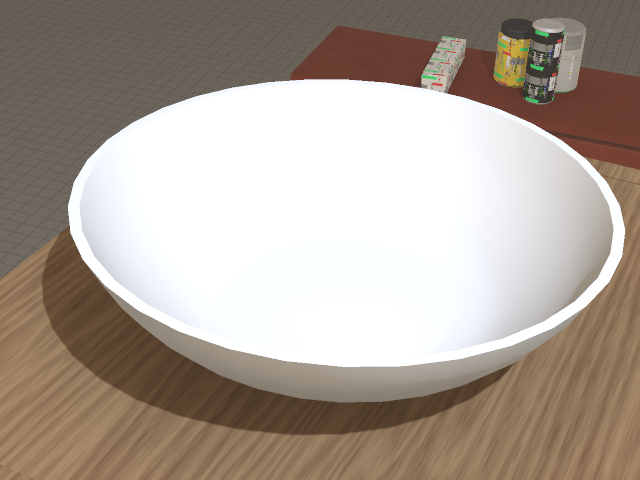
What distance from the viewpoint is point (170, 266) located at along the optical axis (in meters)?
0.328

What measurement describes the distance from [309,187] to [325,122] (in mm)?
23

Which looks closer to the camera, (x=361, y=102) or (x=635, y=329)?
(x=635, y=329)

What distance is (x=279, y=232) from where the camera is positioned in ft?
1.175

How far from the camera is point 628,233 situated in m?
0.373

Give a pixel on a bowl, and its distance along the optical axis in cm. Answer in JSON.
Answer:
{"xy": [345, 235], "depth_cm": 35.8}

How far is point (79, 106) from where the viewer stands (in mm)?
3056

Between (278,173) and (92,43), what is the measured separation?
3182 millimetres

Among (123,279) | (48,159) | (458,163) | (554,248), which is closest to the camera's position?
(123,279)

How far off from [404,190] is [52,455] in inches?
5.74

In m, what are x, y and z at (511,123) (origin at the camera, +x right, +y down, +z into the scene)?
(0.060, -0.036, 0.351)

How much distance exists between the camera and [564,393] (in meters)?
0.303

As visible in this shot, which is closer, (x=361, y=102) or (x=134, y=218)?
(x=134, y=218)

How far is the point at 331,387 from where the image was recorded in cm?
25.7

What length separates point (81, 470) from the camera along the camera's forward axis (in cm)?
27.3

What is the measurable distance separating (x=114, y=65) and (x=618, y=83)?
1.759 m

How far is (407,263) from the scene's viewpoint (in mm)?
346

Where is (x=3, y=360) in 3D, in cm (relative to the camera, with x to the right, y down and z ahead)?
(-8.6, 3.3, 30.7)
